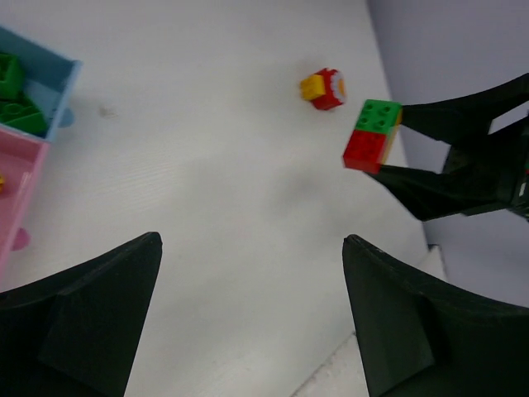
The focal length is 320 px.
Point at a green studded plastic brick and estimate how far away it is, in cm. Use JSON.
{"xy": [378, 116], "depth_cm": 29.4}
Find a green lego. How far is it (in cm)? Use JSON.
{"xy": [21, 115], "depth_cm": 26.7}
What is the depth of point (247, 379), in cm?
42.2
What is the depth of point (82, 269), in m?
0.099
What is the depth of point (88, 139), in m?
0.327
